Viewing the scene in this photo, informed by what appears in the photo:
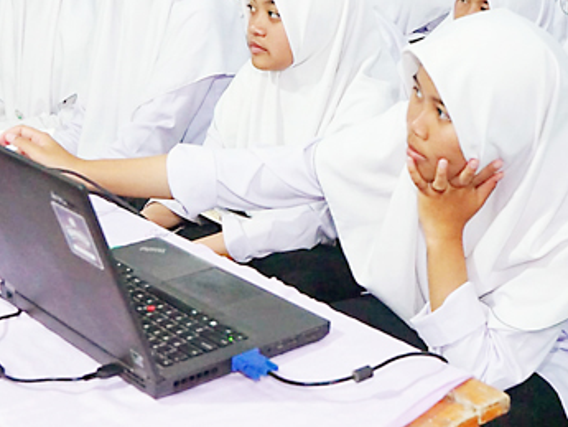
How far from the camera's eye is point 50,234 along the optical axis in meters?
1.09

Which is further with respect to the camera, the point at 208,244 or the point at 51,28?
the point at 51,28

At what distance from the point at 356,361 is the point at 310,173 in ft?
2.80

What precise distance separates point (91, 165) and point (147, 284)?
611mm

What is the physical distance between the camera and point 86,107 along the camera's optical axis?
300 cm

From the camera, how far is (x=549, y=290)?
5.47 ft

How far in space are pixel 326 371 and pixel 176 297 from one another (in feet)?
0.75

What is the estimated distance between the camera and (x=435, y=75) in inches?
62.3

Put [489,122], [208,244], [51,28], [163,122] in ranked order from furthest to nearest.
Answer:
1. [51,28]
2. [163,122]
3. [208,244]
4. [489,122]

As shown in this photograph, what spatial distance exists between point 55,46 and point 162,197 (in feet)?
4.82

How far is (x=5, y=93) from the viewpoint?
3.31 m

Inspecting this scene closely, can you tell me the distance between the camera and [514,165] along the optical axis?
166 centimetres

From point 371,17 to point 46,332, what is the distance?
4.65 feet

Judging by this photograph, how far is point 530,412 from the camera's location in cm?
176

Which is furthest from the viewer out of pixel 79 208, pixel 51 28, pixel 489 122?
pixel 51 28

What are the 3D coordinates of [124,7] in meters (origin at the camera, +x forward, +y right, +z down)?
(3.00, -0.48, -0.61)

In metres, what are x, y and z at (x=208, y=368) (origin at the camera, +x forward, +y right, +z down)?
(1.12, -0.08, 0.17)

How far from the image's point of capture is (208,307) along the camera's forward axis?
4.16 ft

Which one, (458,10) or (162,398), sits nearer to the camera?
(162,398)

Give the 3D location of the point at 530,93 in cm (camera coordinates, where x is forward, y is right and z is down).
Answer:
(159, 39, -19)

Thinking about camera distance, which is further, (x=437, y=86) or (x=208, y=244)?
(x=208, y=244)

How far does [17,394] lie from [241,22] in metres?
2.11

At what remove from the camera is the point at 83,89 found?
3.08m
